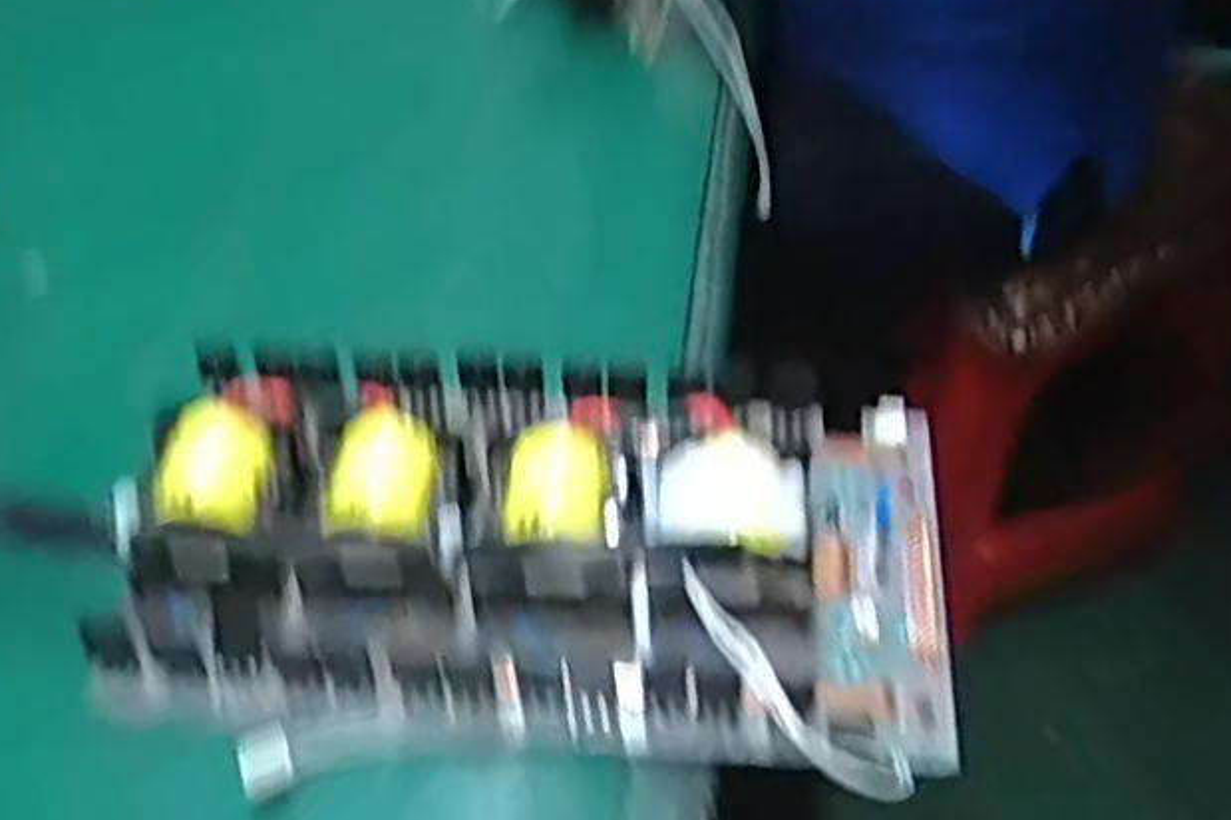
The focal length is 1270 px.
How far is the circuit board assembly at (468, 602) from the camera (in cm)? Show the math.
Endpoints: (79, 624), (950, 630)
True size ≈ 29.8 cm
Apparent size = √((950 - 79)² + (630 - 624)²) = 871 px
Depth = focal length × true size / apparent size = 1270 × 29.8 / 871 = 43.5 cm
